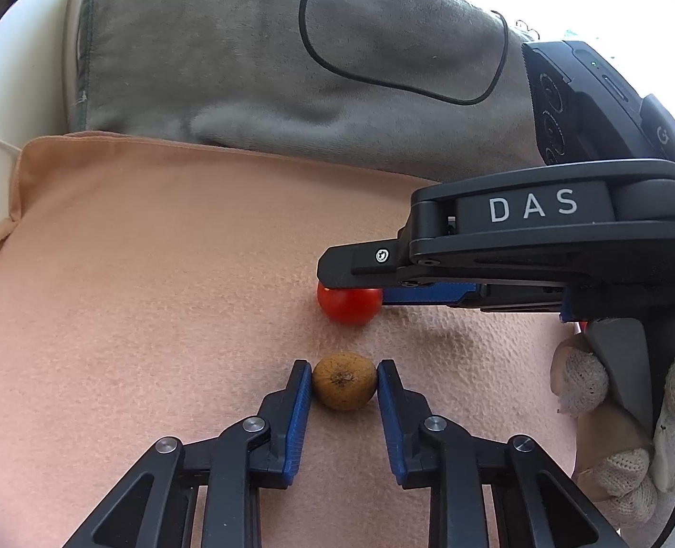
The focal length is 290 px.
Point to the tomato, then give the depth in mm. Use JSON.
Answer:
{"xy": [350, 306], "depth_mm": 134}

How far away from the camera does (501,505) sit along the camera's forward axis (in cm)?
5.2

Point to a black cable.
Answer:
[395, 85]

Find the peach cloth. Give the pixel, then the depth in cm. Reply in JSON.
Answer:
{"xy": [160, 287], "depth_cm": 12.9}

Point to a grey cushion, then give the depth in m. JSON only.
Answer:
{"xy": [279, 63], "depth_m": 0.165}

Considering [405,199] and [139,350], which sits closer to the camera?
[139,350]

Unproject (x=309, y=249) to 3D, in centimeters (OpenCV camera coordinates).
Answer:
(-1.6, -1.4, 17.3)

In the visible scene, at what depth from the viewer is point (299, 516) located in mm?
81

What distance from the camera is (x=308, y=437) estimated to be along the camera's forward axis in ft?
0.344

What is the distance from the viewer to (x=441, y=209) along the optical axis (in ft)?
0.224

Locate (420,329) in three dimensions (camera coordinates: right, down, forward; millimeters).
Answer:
(46, 30, 156)

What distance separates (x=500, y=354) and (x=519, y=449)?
4.40 inches

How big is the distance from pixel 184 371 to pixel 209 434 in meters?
0.029

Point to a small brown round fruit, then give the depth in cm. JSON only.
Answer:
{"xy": [344, 380], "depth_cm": 10.8}

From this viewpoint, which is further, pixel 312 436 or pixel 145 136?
pixel 145 136

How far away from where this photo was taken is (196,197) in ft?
0.579

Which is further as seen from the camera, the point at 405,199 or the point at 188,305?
the point at 405,199

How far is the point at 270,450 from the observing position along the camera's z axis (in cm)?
6.9

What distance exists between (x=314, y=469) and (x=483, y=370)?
109 mm

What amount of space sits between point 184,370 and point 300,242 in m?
0.099

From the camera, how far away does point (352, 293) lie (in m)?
0.133

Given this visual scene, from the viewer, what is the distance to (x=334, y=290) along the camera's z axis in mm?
134
